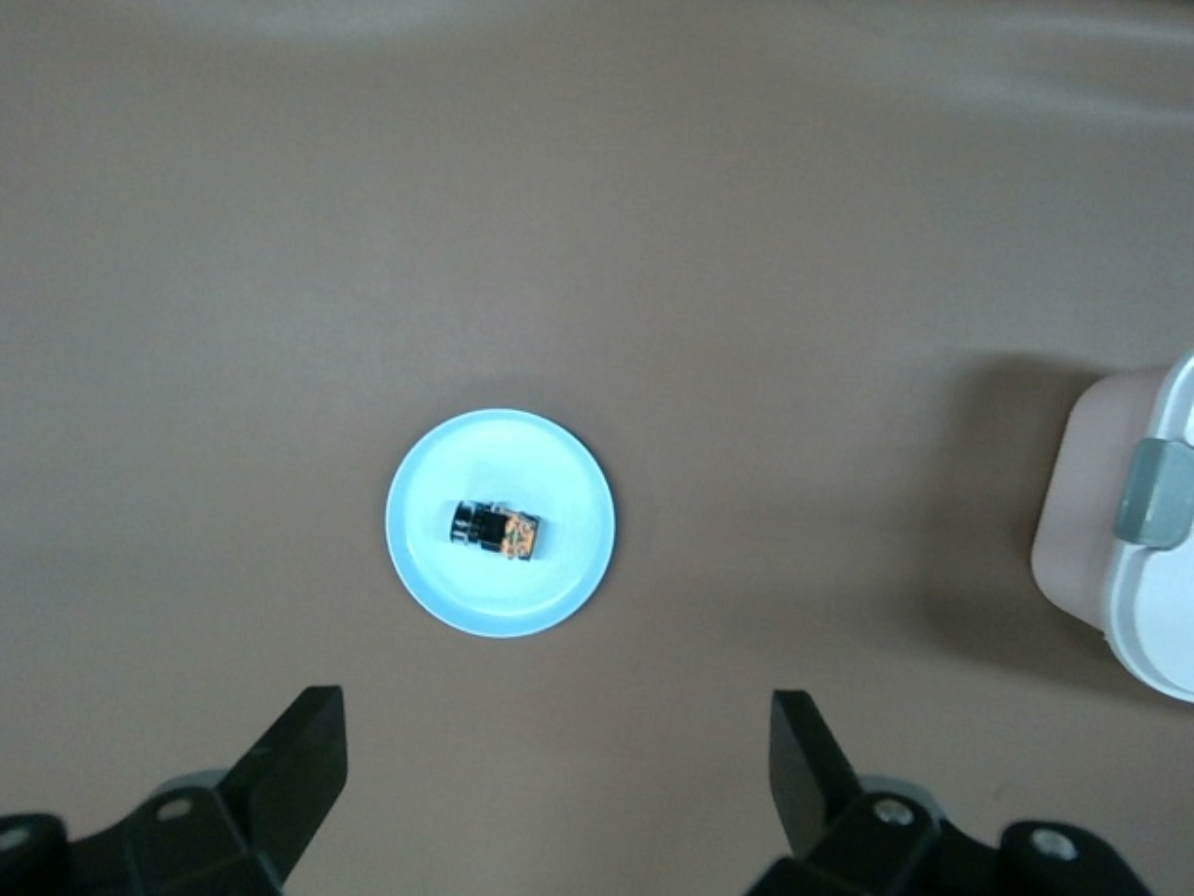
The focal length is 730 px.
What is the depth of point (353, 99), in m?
0.588
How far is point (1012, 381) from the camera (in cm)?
58.2
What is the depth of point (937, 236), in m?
0.578
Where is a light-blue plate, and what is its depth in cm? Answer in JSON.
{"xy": [512, 458], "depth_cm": 59.6}
